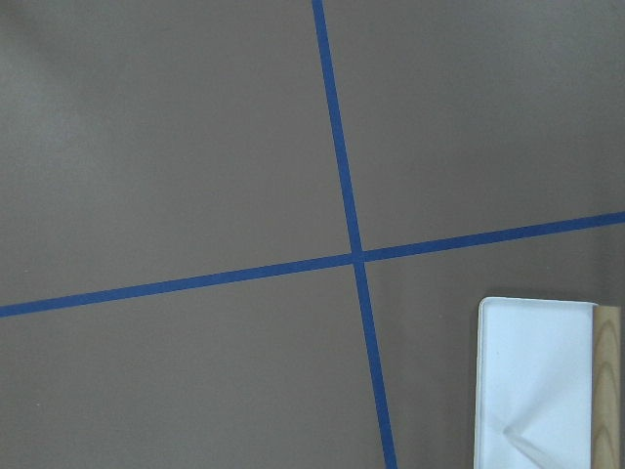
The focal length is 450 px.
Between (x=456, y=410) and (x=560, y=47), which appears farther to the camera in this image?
(x=560, y=47)

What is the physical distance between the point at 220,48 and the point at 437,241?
0.911 ft

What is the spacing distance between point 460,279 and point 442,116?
0.153 metres

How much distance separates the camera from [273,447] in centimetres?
40.4

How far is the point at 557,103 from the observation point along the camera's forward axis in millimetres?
425

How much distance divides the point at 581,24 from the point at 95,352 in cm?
55.0

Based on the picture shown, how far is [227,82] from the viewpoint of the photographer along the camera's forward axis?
0.436 m

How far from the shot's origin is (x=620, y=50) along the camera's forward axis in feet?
1.402

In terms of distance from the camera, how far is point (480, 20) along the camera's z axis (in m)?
0.434

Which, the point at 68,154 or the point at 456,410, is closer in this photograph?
the point at 456,410

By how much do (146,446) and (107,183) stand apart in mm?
244

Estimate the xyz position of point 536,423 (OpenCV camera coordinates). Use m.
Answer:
(0.195, 0.163, 0.396)

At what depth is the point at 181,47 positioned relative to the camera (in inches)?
17.35

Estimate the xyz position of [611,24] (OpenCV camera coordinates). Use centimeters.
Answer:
(28.5, -20.3, 43.0)

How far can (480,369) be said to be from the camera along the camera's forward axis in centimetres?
40.2

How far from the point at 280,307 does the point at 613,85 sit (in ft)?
1.228

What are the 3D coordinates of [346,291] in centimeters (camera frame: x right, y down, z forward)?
(3.0, 5.0, 41.5)

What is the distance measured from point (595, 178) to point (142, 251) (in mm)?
424

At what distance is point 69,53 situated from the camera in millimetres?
444

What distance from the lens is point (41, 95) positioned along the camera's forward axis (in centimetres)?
44.0
